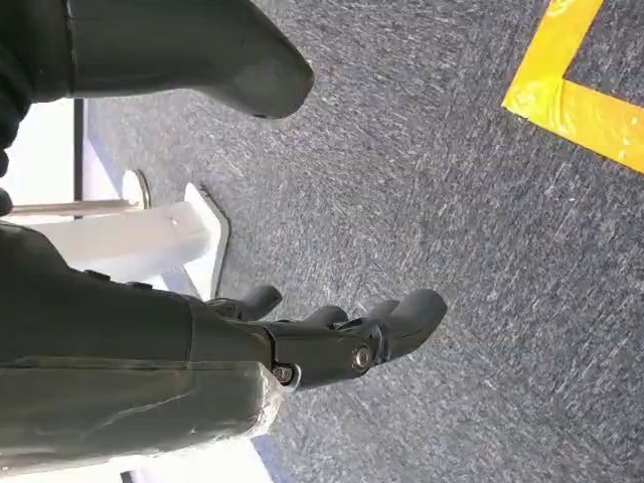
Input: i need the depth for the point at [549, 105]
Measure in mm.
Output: 541
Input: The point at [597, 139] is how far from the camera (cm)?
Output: 50.4
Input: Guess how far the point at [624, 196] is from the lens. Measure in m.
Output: 0.489
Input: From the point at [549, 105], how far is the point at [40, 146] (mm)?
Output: 2920
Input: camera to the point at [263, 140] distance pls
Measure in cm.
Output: 105.9
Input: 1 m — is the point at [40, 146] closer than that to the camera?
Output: no
